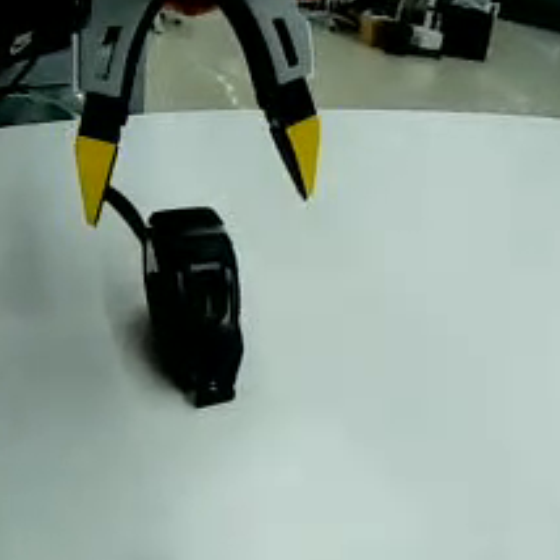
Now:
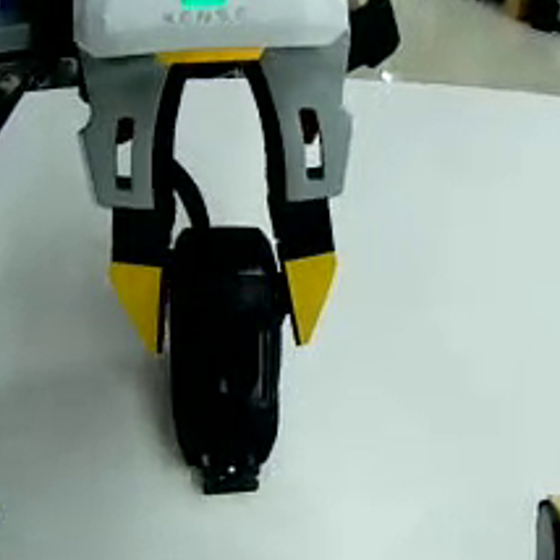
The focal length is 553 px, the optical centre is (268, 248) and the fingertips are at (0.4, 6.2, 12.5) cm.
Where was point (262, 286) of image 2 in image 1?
[220, 242]
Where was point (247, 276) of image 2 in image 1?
[207, 235]
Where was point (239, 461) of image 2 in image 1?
[218, 379]
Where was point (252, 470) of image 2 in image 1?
[229, 385]
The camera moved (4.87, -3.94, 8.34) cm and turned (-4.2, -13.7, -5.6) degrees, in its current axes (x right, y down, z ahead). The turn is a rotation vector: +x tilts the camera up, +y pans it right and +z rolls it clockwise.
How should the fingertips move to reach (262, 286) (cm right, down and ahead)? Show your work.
In image 1: (220, 242)
Lens distortion: small
Without the rotation = (220, 242) rotated by (4.2, 13.7, 5.6) degrees = (356, 203)
Parallax in x = 356 - 262 = 94 px
Pixels from centre = 356 - 268 = 88 px
Depth = (focal length * move right - pixels from centre * move ahead) / parallax = (553 * 4.87 - 88 * 8.34) / 94 = (2693.11 - 733.92) / 94 = 1959.19 / 94 = 20.8 cm
Right of the camera = (x - centre x) * depth / focal length = (262 - 268) * 20.8 / 553 = -0.2 cm
Down from the camera = (y - centre y) * depth / focal length = (286 - 248) * 20.8 / 553 = 1.4 cm
Offset = (right, down, depth) - fingertips = (-0.2, 1.4, 20.8) - (0.4, 6.2, 12.5) = (-0.6, -4.8, 8.3) cm
Between the fingers? no
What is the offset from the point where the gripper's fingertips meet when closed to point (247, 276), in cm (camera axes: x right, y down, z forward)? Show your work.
In image 1: (207, 235)
Lens distortion: small
Without the rotation = (207, 235) rotated by (4.2, 13.7, 5.6) degrees = (343, 195)
Parallax in x = 343 - 247 = 96 px
Pixels from centre = 343 - 268 = 75 px
Depth = (focal length * move right - pixels from centre * move ahead) / parallax = (553 * 4.87 - 75 * 8.34) / 96 = (2693.11 - 625.5) / 96 = 2067.61 / 96 = 21.5 cm
Right of the camera = (x - centre x) * depth / focal length = (247 - 268) * 21.5 / 553 = -0.8 cm
Down from the camera = (y - centre y) * depth / focal length = (276 - 248) * 21.5 / 553 = 1.1 cm
Offset = (right, down, depth) - fingertips = (-0.8, 1.1, 21.5) - (0.4, 6.2, 12.5) = (-1.2, -5.1, 9.0) cm
Between the fingers? no
